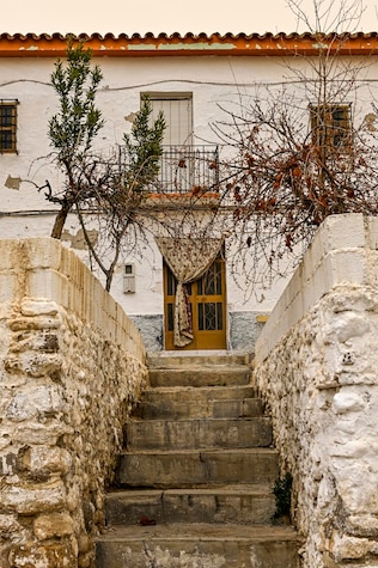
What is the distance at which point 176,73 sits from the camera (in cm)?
1298

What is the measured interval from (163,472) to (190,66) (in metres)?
9.00

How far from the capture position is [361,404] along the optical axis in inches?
153

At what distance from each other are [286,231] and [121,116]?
765 centimetres

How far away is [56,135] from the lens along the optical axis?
351 inches

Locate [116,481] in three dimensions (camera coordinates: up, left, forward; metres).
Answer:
(-1.55, 0.57, 5.74)

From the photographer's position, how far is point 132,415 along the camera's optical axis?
271 inches

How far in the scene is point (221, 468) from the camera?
5723mm

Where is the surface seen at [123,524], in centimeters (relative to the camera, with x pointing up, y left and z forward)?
(-172, 47, 523)

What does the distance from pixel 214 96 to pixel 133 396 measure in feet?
24.4

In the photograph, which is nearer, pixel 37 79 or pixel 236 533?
pixel 236 533

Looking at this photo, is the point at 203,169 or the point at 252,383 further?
the point at 203,169

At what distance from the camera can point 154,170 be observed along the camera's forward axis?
9164 millimetres

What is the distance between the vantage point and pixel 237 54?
1294cm

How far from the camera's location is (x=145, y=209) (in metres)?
9.09

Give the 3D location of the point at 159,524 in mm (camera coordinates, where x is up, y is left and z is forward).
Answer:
(-1713, 209, 5197)

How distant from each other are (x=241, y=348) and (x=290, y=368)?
6931 millimetres

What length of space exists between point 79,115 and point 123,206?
1.33m

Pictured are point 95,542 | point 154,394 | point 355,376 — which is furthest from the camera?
point 154,394

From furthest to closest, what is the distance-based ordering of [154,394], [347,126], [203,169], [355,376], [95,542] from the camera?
[203,169], [154,394], [347,126], [95,542], [355,376]

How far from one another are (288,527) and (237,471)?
0.82 m

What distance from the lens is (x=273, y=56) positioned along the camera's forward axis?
1276 cm

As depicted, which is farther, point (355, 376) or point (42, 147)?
point (42, 147)
